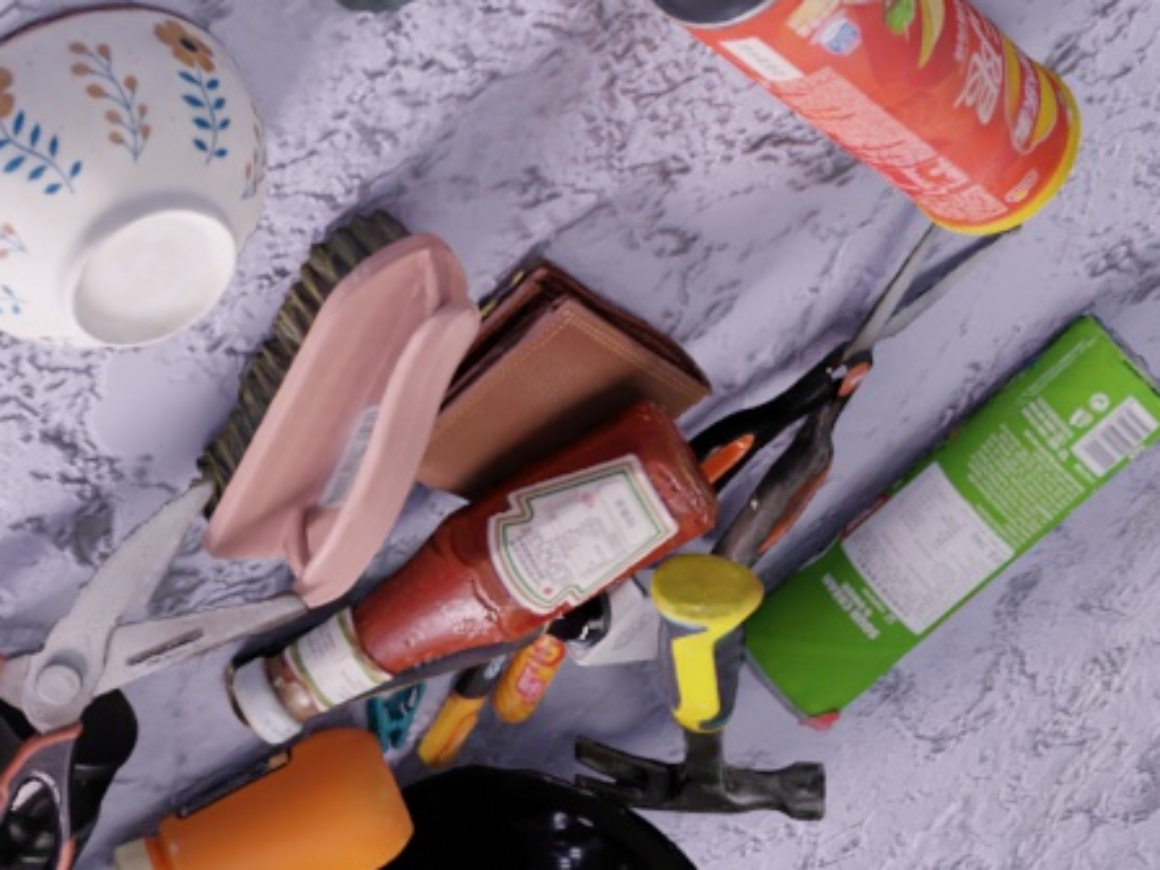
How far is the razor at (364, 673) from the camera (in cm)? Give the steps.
Edges: (232, 702), (605, 593)
Real size across the view ≈ 16.6 cm
Size in the image = √((605 - 232)² + (702 - 593)²) = 389 px
Focal length ≈ 2380 px
Distance from the camera = focal length × real size / size in the image = 2380 × 16.6 / 389 = 101.6 cm
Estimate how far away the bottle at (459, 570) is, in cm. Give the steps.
Edges: (244, 726), (694, 453)
Real size across the view ≈ 20.9 cm
Size in the image = √((694 - 244)² + (726 - 453)²) = 526 px
Distance from the camera = focal length × real size / size in the image = 2380 × 20.9 / 526 = 94.6 cm
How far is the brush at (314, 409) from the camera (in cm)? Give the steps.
Edges: (442, 241), (294, 590)
Real size across the view ≈ 13.5 cm
Size in the image = √((442 - 294)² + (590 - 241)²) = 379 px
Distance from the camera = focal length × real size / size in the image = 2380 × 13.5 / 379 = 84.8 cm
